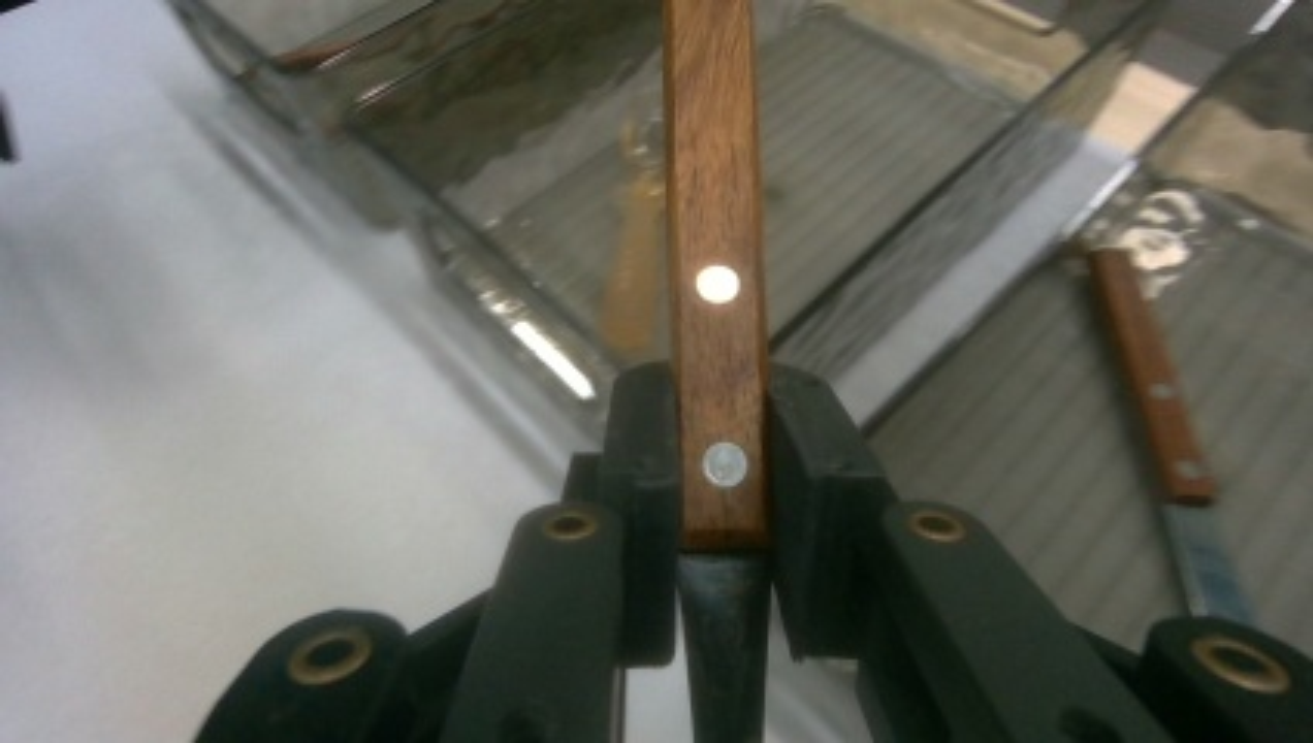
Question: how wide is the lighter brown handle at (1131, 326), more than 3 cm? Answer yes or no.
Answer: no

